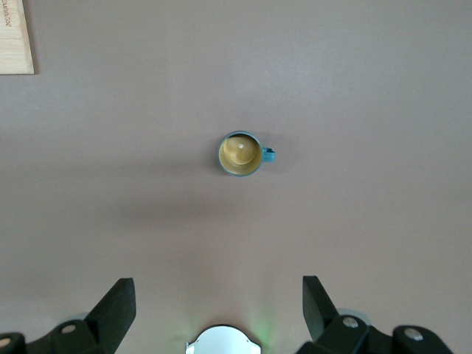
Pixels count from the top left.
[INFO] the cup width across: 9.3 centimetres.
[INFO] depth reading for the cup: 60.7 centimetres.
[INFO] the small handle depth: 57.6 centimetres.
